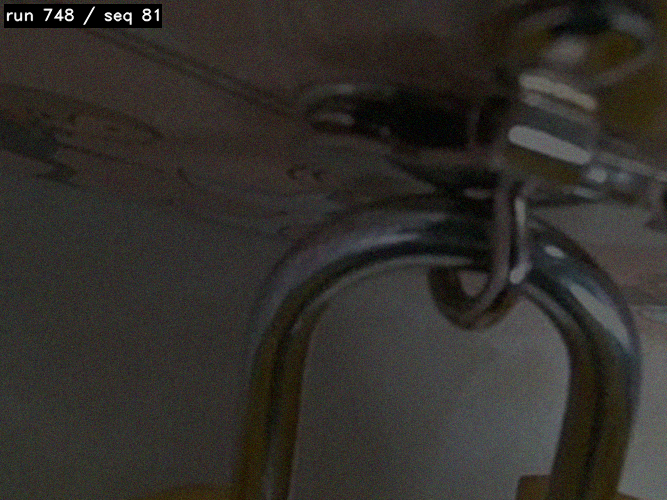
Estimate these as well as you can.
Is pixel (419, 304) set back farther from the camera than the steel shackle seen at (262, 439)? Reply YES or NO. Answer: YES
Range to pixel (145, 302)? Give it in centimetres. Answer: approx. 10.3 cm
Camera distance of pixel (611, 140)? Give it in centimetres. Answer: approx. 5.6 cm
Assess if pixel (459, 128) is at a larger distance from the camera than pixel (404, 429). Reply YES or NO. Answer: NO
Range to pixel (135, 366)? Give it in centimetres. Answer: approx. 10.3 cm
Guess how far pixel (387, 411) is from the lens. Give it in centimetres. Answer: approx. 11.3 cm
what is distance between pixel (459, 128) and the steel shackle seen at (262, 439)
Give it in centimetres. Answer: approx. 2.6 cm
